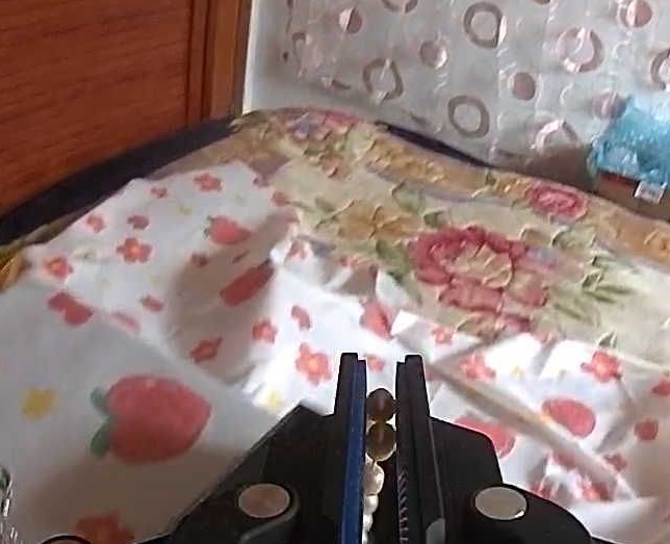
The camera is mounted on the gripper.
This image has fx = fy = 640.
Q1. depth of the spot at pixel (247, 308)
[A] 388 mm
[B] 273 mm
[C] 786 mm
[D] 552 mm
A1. [C]

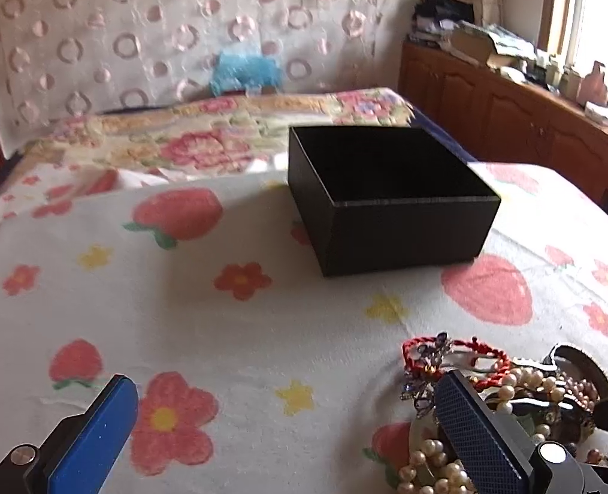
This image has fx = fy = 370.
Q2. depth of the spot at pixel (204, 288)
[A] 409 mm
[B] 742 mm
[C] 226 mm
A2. [C]

